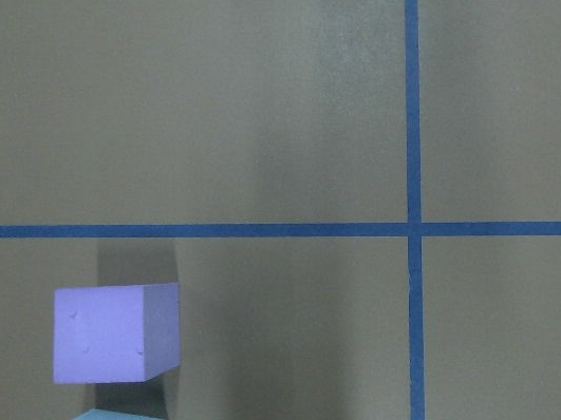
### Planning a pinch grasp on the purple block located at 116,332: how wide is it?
~0.08 m

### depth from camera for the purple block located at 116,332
~0.31 m

